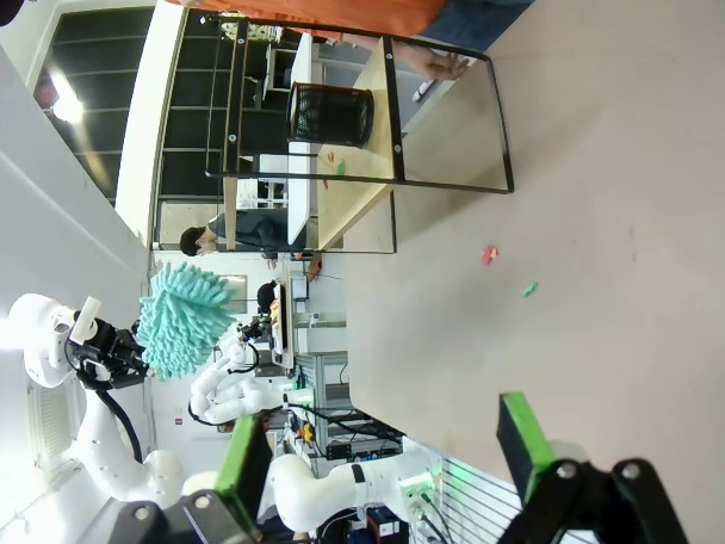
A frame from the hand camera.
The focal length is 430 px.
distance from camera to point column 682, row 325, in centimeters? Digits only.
28.2

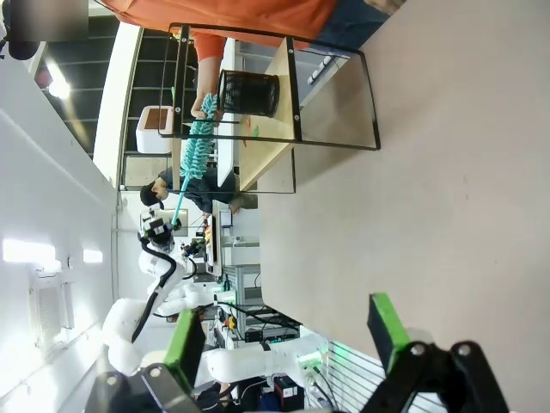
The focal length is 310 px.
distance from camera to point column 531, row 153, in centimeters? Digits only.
24.3

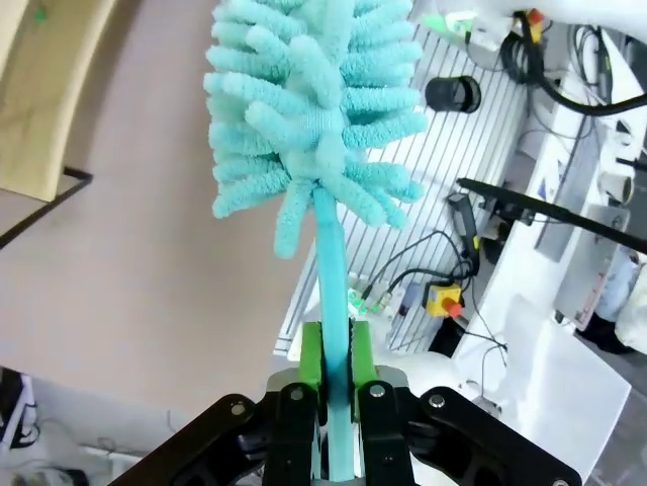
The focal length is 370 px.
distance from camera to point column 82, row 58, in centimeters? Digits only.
28.8

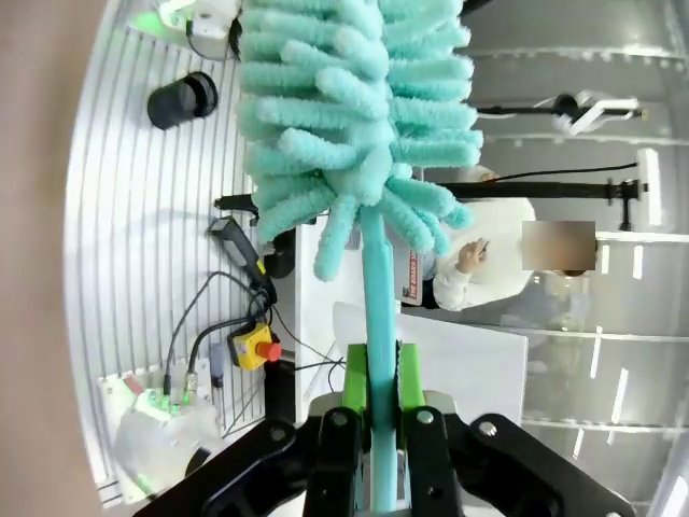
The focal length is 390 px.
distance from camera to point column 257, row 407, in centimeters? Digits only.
82.5

